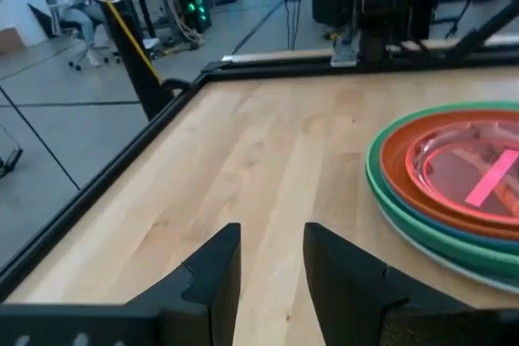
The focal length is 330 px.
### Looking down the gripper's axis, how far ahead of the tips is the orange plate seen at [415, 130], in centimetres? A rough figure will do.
27

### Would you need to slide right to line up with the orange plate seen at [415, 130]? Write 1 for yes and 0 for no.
1

